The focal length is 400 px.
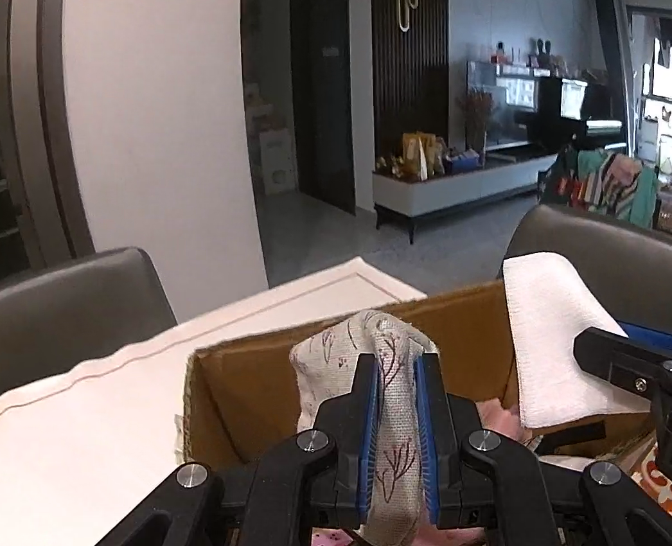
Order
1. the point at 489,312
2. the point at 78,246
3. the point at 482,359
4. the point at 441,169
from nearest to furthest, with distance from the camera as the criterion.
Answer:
1. the point at 489,312
2. the point at 482,359
3. the point at 78,246
4. the point at 441,169

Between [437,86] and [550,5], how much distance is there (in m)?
1.793

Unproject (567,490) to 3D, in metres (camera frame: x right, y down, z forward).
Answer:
(0.046, 0.046, 0.062)

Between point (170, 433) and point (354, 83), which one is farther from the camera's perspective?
point (354, 83)

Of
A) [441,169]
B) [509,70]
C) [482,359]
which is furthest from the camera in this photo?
[509,70]

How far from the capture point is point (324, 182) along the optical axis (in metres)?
3.171

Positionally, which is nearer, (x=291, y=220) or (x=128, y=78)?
(x=128, y=78)

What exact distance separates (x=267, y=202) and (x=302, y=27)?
1.512 meters

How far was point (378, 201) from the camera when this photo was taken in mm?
2526

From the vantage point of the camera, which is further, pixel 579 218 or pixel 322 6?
pixel 322 6

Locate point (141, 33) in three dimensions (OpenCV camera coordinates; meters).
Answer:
(-0.618, -0.703, 0.927)

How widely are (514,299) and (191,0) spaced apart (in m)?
1.293

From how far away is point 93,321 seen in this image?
465 mm

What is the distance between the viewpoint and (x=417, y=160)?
2.216m

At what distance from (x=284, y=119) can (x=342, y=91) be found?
36.43 inches

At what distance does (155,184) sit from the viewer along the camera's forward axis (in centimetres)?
114.7

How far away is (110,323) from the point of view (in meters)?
0.475

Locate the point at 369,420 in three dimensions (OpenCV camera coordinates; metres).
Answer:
(0.007, 0.036, 0.092)

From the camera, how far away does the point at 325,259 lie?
230.7 centimetres

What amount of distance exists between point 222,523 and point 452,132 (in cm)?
290.9

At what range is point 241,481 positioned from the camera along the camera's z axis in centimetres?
7.7

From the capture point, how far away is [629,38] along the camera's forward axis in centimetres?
290.6

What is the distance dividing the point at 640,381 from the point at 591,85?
441.9 centimetres
